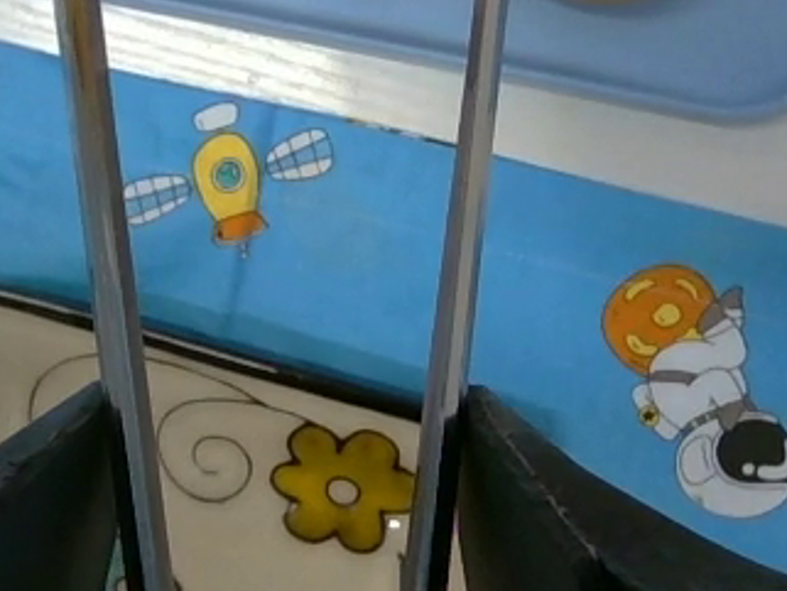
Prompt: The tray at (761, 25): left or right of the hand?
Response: right

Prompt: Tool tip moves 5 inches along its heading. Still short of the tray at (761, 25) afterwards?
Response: yes

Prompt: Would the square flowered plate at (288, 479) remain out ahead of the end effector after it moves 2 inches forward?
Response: yes

